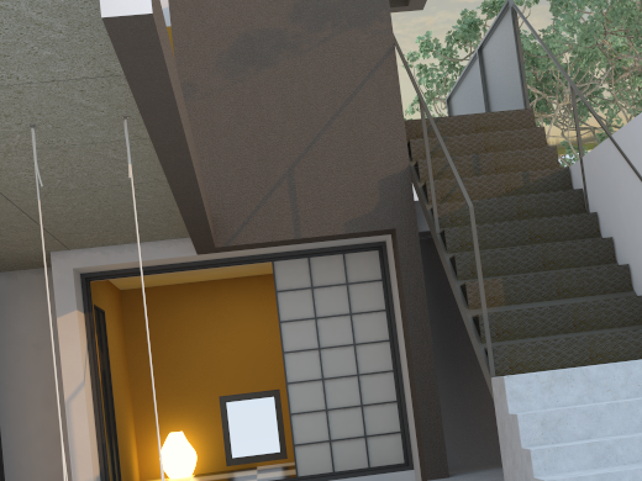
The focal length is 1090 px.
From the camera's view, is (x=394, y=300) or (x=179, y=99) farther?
(x=394, y=300)

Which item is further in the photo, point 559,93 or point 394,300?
point 559,93

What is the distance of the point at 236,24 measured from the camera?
344 inches

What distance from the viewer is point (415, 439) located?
28.6 ft

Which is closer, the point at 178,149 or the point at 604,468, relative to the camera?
the point at 178,149

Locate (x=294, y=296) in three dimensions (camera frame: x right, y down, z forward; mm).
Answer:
(-223, 479, 9235)

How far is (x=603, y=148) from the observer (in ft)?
24.6

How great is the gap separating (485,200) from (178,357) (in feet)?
16.3

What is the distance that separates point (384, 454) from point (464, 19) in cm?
776

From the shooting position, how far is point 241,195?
8.54 m

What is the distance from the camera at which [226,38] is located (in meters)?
8.72

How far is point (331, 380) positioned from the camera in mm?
9150

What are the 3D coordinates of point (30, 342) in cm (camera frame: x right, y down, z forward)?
(-249, 88, 939)

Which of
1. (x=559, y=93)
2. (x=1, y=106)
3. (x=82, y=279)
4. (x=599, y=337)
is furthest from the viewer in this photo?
(x=559, y=93)

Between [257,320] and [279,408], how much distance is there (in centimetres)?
100

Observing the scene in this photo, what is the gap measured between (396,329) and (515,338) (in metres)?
2.43

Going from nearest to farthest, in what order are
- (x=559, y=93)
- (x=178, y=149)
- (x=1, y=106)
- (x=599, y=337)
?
1. (x=1, y=106)
2. (x=178, y=149)
3. (x=599, y=337)
4. (x=559, y=93)

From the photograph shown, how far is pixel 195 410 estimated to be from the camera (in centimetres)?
1170

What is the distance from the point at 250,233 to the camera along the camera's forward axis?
335 inches

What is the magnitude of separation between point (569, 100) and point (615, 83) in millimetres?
734

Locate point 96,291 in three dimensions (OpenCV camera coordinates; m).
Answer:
(-2.03, 0.47, 9.94)

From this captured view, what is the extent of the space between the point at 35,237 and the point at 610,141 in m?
4.11

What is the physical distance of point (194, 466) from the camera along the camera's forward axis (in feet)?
37.3
